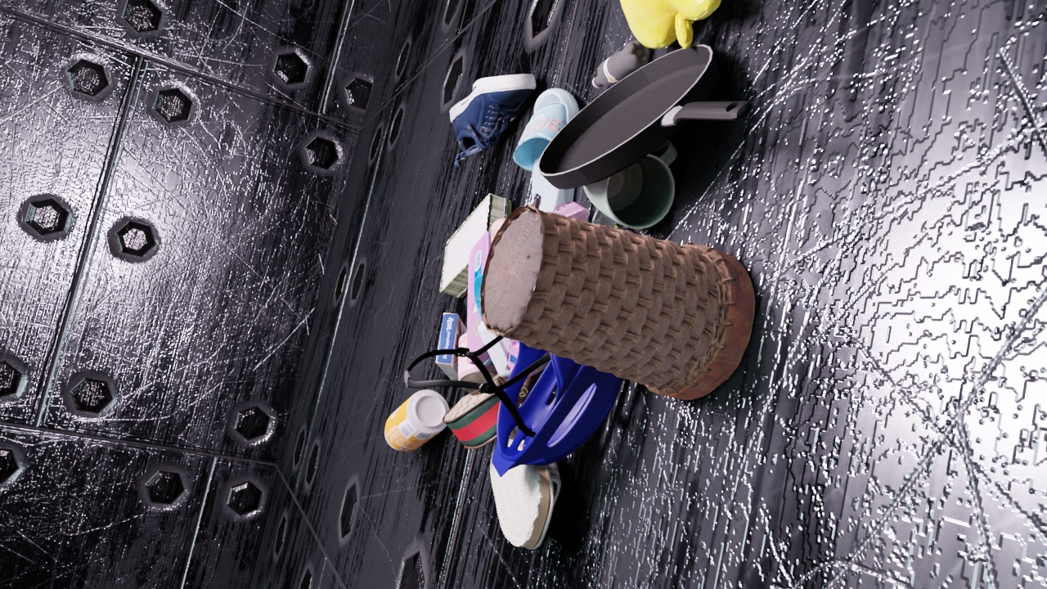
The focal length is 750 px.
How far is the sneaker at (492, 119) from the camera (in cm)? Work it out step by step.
Edges: (535, 77), (453, 164)
True size parallel to the image plane ~ 21.8 cm
Apparent size = sqrt((535 - 453)**2 + (164 - 77)**2) = 120 px
Distance from the camera = focal length * true size / apparent size = 750 * 21.8 / 120 = 136.2 cm
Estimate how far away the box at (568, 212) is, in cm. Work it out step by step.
Edges: (538, 193), (512, 368)
True size parallel to the image plane ~ 21.4 cm
Apparent size = sqrt((538 - 512)**2 + (368 - 193)**2) = 177 px
Distance from the camera = focal length * true size / apparent size = 750 * 21.4 / 177 = 90.7 cm
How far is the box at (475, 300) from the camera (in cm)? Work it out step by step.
Edges: (480, 237), (474, 350)
True size parallel to the image plane ~ 17.0 cm
Apparent size = sqrt((480 - 474)**2 + (350 - 237)**2) = 113 px
Distance from the camera = focal length * true size / apparent size = 750 * 17.0 / 113 = 112.8 cm
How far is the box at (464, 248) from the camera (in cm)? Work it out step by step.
Edges: (496, 195), (441, 293)
True size parallel to the image plane ~ 19.7 cm
Apparent size = sqrt((496 - 441)**2 + (293 - 195)**2) = 112 px
Distance from the camera = focal length * true size / apparent size = 750 * 19.7 / 112 = 131.9 cm
